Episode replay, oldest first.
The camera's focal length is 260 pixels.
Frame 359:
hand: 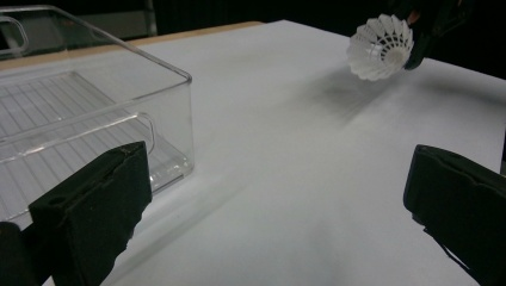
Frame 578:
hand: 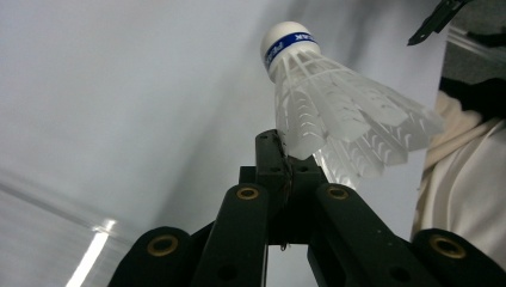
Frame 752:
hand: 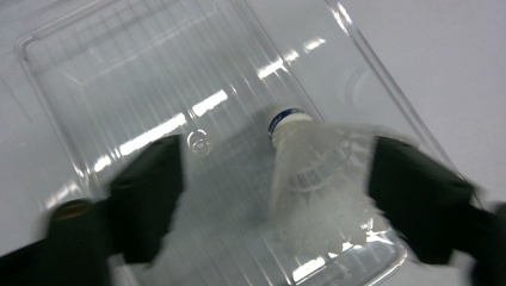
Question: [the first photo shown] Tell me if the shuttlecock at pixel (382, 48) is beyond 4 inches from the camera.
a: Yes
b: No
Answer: a

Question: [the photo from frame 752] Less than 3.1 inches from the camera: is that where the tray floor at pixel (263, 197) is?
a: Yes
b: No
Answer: b

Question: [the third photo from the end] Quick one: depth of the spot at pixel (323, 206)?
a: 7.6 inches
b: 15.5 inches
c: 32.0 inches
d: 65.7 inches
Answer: a

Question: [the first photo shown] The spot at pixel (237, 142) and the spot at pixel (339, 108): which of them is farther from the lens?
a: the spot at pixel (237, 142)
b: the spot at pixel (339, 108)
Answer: b

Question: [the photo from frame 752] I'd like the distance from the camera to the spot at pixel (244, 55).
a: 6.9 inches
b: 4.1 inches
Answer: a

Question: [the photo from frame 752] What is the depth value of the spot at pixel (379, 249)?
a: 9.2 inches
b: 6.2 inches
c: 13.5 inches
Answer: b

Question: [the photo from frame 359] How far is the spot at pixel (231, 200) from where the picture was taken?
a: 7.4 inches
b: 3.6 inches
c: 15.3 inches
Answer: a

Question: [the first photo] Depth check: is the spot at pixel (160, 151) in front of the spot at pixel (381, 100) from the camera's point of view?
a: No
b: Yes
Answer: b

